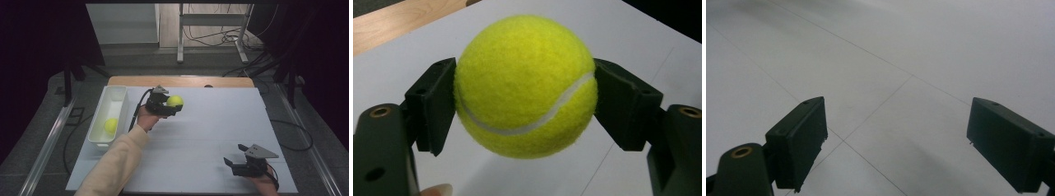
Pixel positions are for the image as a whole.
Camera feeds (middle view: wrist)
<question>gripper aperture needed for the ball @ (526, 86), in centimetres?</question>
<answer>Maybe 5.5 centimetres.</answer>
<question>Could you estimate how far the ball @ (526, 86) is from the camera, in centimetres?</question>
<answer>Depth: 6.1 centimetres.</answer>
